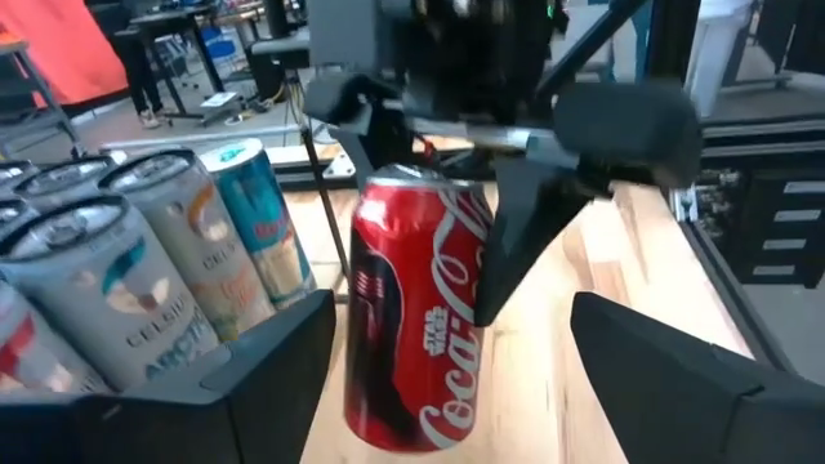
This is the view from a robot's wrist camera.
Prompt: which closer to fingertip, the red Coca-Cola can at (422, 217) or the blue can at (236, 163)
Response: red Coca-Cola can

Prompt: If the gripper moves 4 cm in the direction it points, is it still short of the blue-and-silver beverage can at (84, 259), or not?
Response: yes

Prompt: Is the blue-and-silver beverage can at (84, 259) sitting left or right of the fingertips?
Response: left

